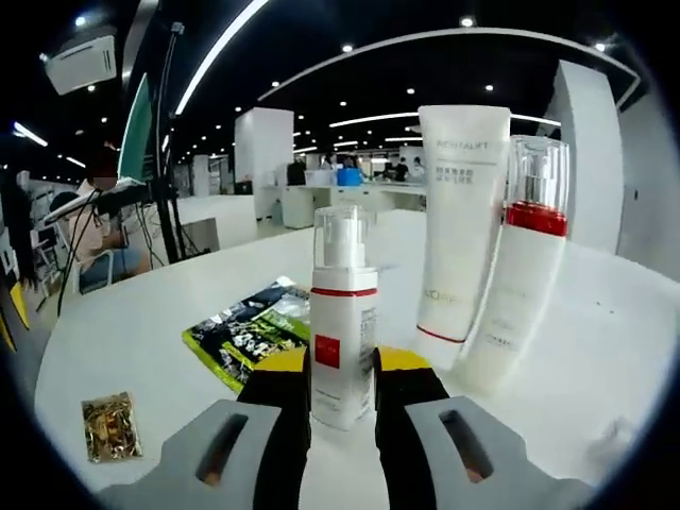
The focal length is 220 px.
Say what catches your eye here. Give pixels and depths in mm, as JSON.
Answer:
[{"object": "white table", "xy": [159, 340], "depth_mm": 160}, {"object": "red-collared bottle", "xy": [517, 282], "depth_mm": 85}, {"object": "white tube", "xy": [459, 234], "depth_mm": 114}, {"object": "pump bottle", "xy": [342, 319], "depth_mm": 94}]

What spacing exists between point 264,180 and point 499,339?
188.57 inches

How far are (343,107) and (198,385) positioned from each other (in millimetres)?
5462

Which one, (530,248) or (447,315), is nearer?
(530,248)

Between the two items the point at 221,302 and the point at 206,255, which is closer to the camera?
the point at 221,302

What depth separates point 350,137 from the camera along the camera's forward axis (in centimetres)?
540.7

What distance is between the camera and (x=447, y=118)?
105 mm

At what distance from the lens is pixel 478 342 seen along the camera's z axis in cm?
10.7

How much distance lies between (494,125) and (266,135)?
4.949 meters

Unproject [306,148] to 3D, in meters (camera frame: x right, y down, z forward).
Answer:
(-0.930, -2.709, 5.471)

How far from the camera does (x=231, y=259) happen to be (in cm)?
38.5

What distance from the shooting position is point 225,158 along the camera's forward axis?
15.662 ft

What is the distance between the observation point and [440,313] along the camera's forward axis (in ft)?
0.433

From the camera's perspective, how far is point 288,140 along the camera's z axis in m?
4.516

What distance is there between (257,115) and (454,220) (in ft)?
16.490

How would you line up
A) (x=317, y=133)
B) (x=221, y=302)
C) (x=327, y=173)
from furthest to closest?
(x=317, y=133)
(x=327, y=173)
(x=221, y=302)

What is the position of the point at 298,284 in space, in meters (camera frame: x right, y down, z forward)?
(-0.058, 0.045, 0.295)

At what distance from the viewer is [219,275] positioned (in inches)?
12.51
